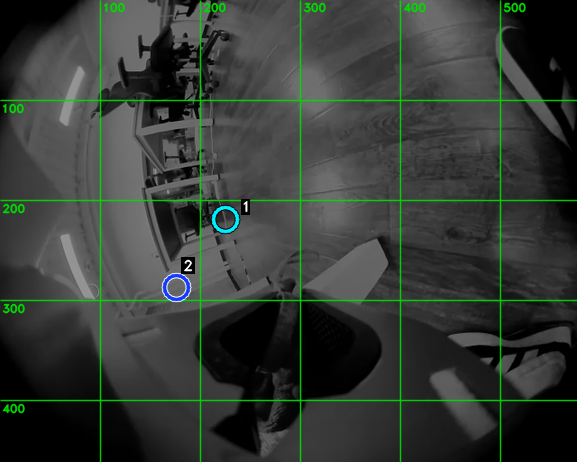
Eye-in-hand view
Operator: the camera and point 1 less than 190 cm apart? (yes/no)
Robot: Yes
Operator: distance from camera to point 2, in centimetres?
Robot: Maybe 241.2 cm.
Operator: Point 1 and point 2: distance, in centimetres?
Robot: I'd say 251.6 cm.
